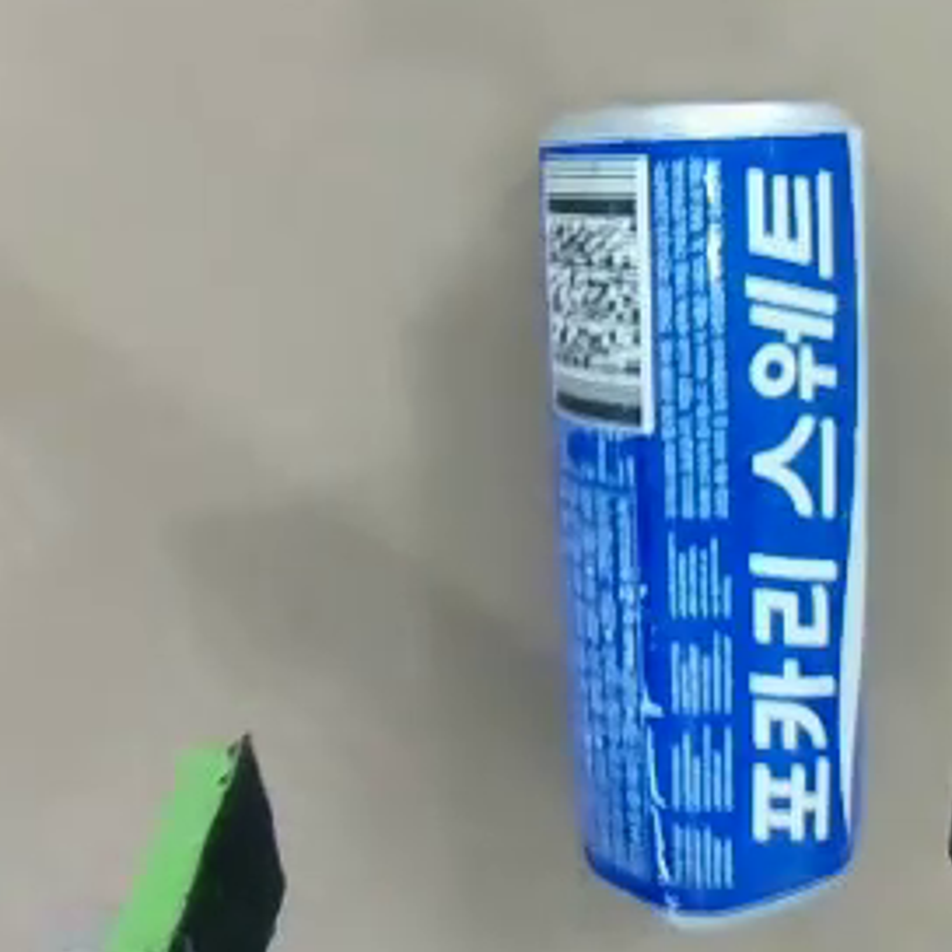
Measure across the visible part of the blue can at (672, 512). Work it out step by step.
Real size ≈ 4.9 cm
Endpoints: (556, 515), (864, 508)
Apparent size = √((864 - 556)² + (515 - 508)²) = 308 px
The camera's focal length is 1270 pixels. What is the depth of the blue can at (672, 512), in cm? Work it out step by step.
Depth = focal length × real size / apparent size = 1270 × 4.9 / 308 = 20.2 cm
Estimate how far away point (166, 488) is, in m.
0.239
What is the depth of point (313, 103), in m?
0.223
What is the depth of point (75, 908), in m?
0.260
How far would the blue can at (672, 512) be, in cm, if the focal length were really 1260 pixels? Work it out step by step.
Depth = focal length × real size / apparent size = 1260 × 4.9 / 308 = 20.0 cm
